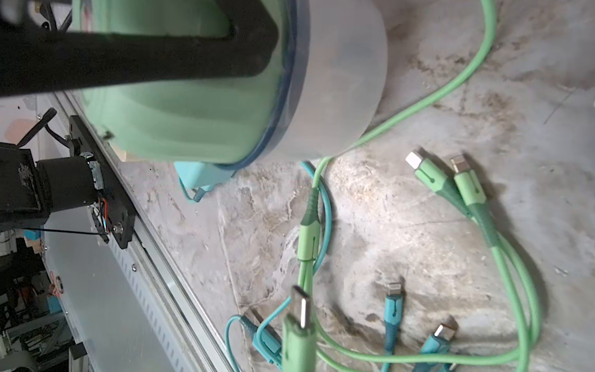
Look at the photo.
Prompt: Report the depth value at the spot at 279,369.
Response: That's 27.1 cm.

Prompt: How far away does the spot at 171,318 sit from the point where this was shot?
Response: It's roughly 39.1 cm from the lens.

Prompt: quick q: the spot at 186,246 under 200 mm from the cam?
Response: No

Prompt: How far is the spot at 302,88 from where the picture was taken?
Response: 12.7 cm, roughly.

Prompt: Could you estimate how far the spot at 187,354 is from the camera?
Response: I'd say 37.7 cm.

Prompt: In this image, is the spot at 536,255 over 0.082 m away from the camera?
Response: Yes

